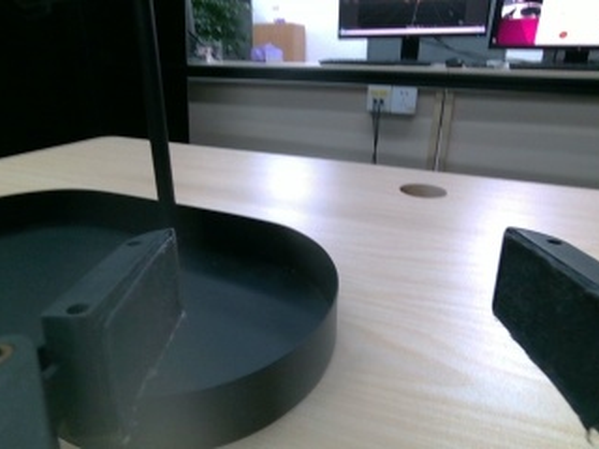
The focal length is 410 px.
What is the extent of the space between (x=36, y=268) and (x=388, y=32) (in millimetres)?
1693

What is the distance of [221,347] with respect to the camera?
0.650 feet

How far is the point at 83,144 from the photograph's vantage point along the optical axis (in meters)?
0.629

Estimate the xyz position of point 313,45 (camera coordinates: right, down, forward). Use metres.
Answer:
(0.074, -0.927, 2.102)

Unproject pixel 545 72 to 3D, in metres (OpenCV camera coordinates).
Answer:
(0.715, -0.443, 1.166)

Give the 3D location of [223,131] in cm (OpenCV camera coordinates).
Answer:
(-33.8, -41.5, 182.5)

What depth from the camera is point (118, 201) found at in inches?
12.42

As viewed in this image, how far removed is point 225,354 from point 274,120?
1.568m

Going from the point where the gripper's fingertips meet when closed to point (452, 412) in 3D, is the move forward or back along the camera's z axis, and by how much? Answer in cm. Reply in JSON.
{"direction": "forward", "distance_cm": 5.4}

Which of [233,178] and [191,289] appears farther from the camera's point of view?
[233,178]

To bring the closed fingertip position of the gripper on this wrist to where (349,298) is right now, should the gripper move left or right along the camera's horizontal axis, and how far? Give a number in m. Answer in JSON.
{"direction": "right", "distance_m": 0.020}

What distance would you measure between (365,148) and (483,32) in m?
0.616

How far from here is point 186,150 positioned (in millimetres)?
617

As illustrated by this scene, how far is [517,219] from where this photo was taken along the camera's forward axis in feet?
1.182

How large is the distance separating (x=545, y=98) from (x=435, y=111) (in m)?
0.326

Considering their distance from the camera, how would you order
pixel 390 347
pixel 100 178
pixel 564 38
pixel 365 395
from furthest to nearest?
pixel 564 38 > pixel 100 178 > pixel 390 347 > pixel 365 395

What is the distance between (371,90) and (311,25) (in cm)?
86.2

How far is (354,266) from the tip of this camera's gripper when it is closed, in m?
0.174

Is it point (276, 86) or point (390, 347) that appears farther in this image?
point (276, 86)

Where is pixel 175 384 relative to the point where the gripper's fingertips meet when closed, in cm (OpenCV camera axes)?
(-6.4, 6.3, 6.4)

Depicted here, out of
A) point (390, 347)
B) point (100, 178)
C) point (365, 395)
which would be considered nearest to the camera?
point (365, 395)

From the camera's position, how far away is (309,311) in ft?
0.736

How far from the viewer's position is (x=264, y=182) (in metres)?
0.468

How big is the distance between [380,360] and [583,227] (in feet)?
0.863

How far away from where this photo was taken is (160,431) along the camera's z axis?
14.1cm

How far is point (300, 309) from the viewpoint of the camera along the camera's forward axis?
0.226m

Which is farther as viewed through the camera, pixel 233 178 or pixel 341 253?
pixel 233 178
